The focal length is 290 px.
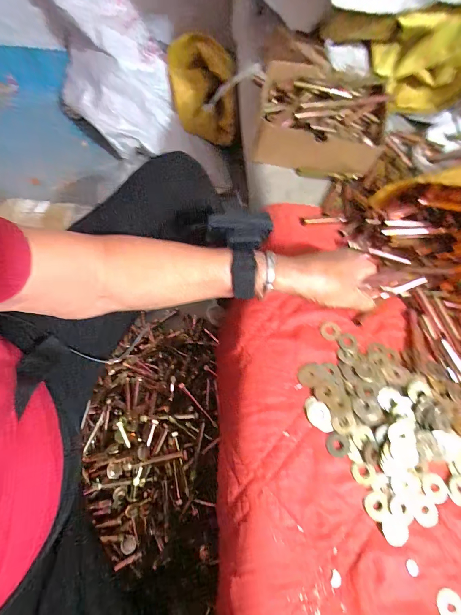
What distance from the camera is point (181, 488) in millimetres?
498

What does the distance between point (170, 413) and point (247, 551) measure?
11.66 inches

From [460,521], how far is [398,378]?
146mm

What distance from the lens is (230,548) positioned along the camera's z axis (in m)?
0.30

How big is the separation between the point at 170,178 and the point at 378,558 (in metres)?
0.50

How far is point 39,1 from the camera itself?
873 mm

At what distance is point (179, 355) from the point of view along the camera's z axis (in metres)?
0.68

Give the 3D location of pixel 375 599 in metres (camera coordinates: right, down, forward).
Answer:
(0.134, 0.269, 0.270)

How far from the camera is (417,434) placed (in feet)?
1.03

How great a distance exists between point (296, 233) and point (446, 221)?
0.18 meters

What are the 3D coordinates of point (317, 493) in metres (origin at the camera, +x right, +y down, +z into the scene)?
(0.089, 0.190, 0.300)

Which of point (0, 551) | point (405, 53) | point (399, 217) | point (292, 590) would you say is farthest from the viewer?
point (405, 53)

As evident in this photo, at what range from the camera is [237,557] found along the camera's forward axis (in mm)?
289

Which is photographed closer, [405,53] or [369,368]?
[369,368]

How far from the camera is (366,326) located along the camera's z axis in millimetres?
368

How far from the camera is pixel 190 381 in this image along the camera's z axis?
616 mm

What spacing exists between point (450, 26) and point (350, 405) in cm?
54.9

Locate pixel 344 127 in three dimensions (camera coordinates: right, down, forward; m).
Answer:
(0.170, -0.268, 0.438)

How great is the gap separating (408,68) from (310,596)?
0.72 metres

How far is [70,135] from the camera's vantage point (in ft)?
3.39

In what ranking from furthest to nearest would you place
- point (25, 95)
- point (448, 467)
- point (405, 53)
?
point (25, 95) → point (405, 53) → point (448, 467)

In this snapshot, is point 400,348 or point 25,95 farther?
point 25,95
